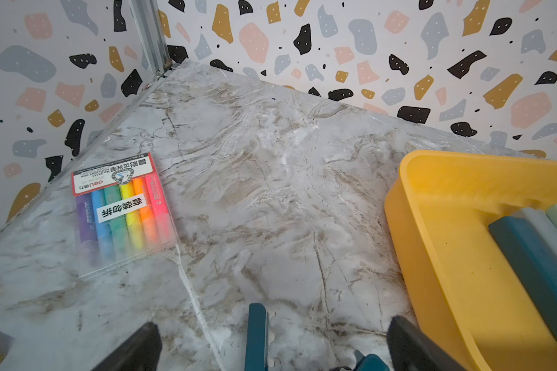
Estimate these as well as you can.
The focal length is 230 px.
Query: If the photo were rotated 180 degrees, which side would the highlighter packet located at (126, 224) end up on, left or right? Answer in JSON.
Result: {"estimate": "right"}
Query: Was the camera aimed too far right to have the highlighter packet located at (126, 224) centred? Answer in JSON.
Result: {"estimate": "yes"}
